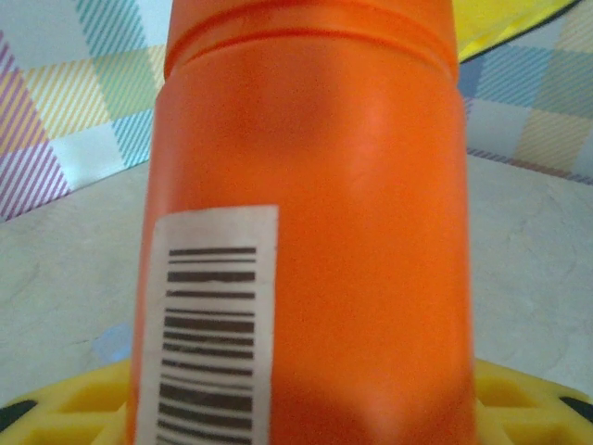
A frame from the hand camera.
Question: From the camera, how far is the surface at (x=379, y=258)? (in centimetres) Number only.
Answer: 5.0

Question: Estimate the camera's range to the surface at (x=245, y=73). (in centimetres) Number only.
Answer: 5.4

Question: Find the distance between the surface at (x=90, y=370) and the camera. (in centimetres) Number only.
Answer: 29.2

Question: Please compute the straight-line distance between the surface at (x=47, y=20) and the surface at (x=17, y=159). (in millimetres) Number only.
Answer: 172

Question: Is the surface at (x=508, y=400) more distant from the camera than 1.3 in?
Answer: Yes

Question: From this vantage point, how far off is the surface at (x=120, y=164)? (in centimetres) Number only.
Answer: 56.7

